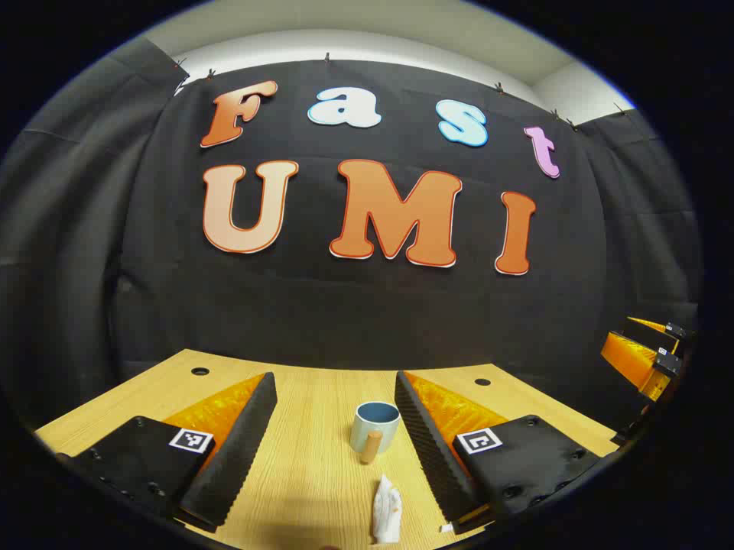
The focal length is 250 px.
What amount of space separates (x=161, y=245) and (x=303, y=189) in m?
0.434

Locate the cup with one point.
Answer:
[376, 427]

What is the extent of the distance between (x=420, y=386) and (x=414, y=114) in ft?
2.819

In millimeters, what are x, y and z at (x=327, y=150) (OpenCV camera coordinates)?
(-97, -388, 582)

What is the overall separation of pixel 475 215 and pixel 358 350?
1.727 ft

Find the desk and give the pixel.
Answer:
(306, 489)

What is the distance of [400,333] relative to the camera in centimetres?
59.5

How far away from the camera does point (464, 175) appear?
2.112 ft

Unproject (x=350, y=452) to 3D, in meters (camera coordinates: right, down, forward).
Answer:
(-0.014, 0.318, 0.289)

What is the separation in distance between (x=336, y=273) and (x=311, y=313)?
12.3 cm

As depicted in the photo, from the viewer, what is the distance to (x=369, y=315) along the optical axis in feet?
1.903

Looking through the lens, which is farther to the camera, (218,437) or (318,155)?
(318,155)

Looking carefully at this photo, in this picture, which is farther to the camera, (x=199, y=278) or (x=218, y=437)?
(x=199, y=278)

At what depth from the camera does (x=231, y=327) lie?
0.538 meters

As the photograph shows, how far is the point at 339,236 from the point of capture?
567mm

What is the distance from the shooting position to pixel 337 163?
0.583 meters

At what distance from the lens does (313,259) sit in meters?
0.557

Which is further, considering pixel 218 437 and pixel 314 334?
pixel 314 334

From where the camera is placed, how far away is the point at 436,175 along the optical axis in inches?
24.49
